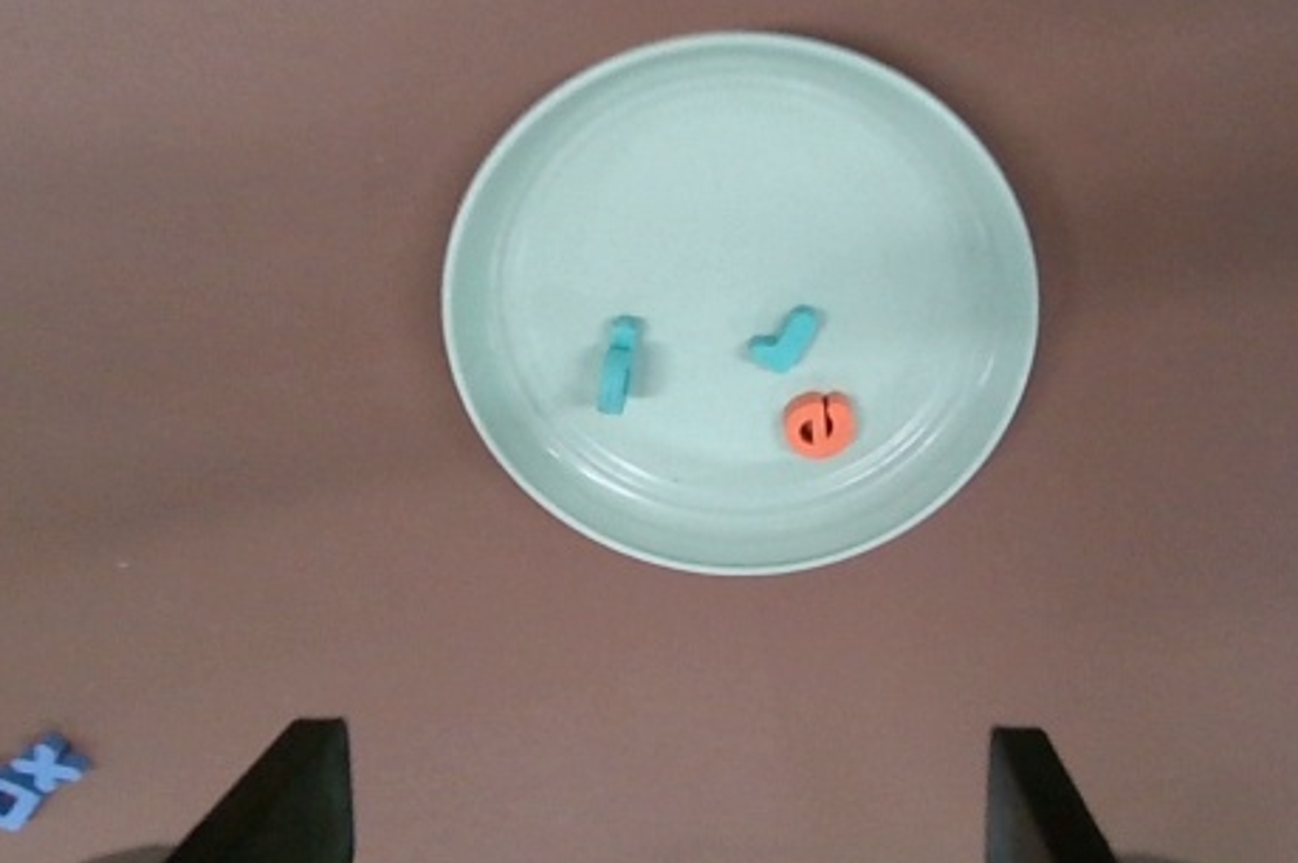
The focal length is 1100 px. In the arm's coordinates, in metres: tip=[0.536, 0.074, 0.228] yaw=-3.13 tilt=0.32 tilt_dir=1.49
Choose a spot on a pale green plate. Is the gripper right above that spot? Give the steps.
Pale green plate: at (709, 181)
Where the gripper would land: (732, 239)
Offset right in the image ~ -0.007 m
Offset up in the image ~ 0.021 m
Image right, in the arm's axes = (cos(yaw), sin(yaw)) = (cos(-3.13), sin(-3.13)) = (-1.000, -0.012)
Image up, in the arm's axes = (-sin(yaw), cos(yaw)) = (0.012, -1.000)
Move = offset right * image right + offset up * image up = -0.007 * (-1.000, -0.012) + 0.021 * (0.012, -1.000) = (0.007, -0.021) m
Target = tip + move = (0.536, 0.074) + (0.007, -0.021) = (0.543, 0.053) m
Distance to move = sqrt(0.007**2 + (-0.021)**2) = 0.022 m
Lined up (within 0.02 m)? 0.022 >= 0.02, so no
